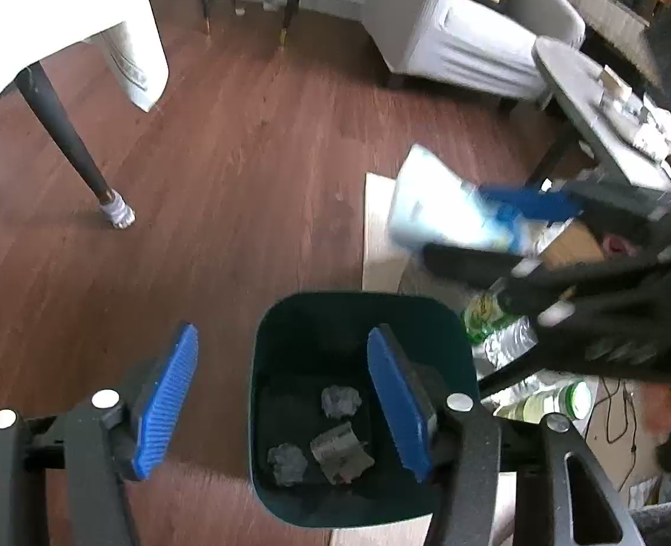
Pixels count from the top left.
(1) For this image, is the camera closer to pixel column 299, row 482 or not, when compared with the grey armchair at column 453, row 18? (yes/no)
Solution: yes
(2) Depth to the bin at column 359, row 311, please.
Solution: about 39.4 cm
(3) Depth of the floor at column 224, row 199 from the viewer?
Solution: about 72.3 cm
